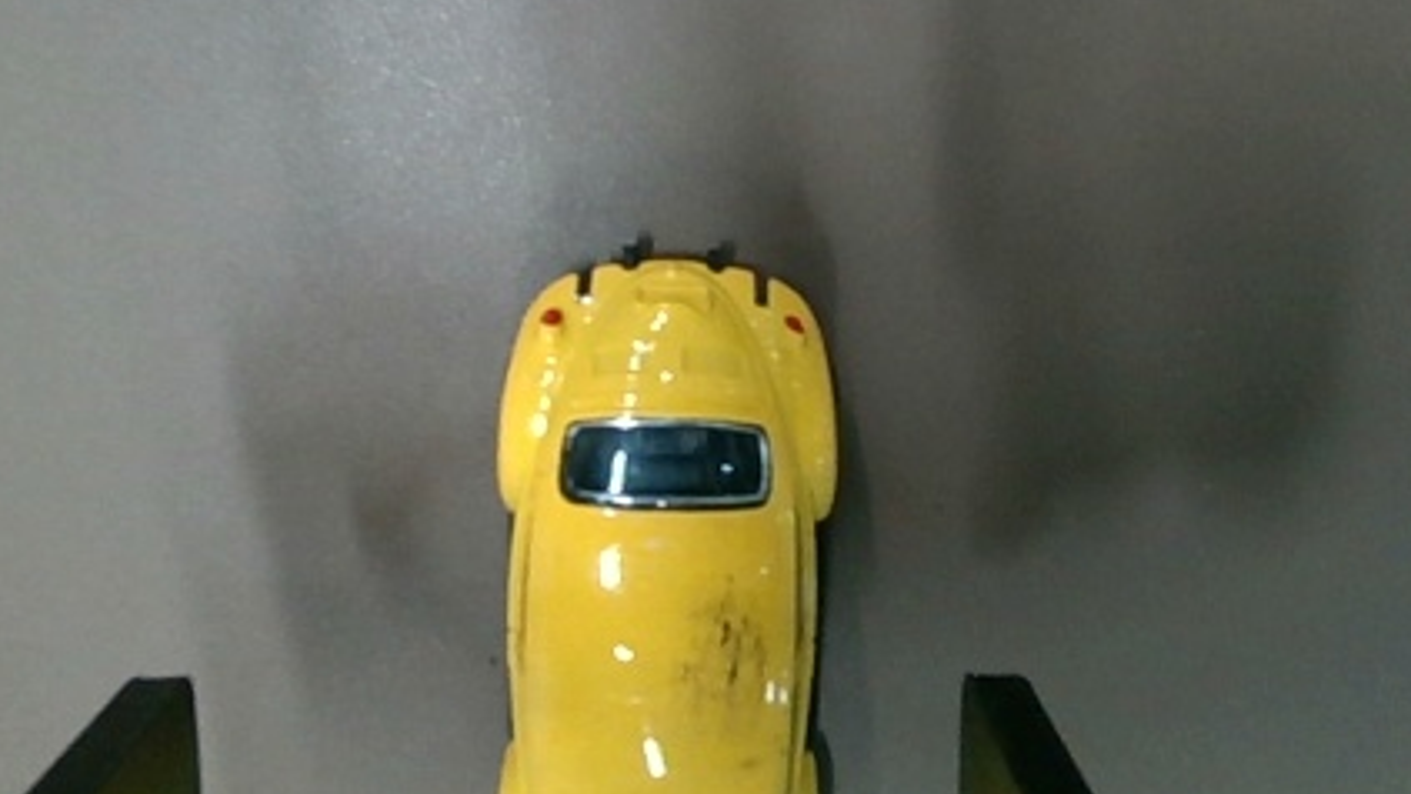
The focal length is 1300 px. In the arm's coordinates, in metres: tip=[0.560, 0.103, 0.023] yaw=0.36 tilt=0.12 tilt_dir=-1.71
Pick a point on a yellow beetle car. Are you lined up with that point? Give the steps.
Yellow beetle car: at (665, 415)
Going straight down, the gripper lands at: (583, 700)
Gap right in the image ≈ 0.012 m
Gap up in the image ≈ 0.037 m
Image right, in the arm's axes = (cos(yaw), sin(yaw)) = (cos(0.36), sin(0.36)) = (0.936, 0.352)
Image up, in the arm's axes = (-sin(yaw), cos(yaw)) = (-0.352, 0.936)
Move = gap right × image right + gap up × image up = 0.012 × (0.936, 0.352) + 0.037 × (-0.352, 0.936) = (-0.002, 0.039) m
Goal = tip + move = (0.560, 0.103) + (-0.002, 0.039) = (0.558, 0.142) m
Length of the move = √((-0.002)² + 0.039²) = 0.039 m
Lined up (within 0.02 m)? 0.039 ≥ 0.02, so no
